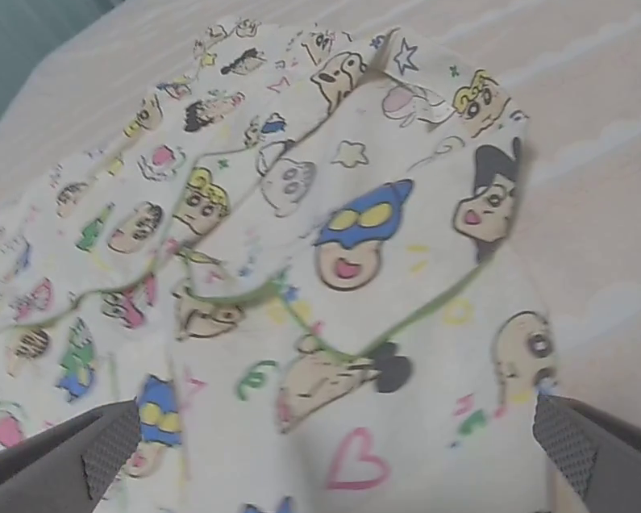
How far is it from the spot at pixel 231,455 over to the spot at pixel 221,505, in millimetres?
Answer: 20 mm
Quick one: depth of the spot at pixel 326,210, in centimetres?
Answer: 21.9 cm
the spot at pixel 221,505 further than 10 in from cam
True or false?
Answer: False
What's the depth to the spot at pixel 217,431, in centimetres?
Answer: 17.2 cm
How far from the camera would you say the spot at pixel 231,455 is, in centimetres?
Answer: 16.3 cm
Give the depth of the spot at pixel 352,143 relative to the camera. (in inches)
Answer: 9.2 in
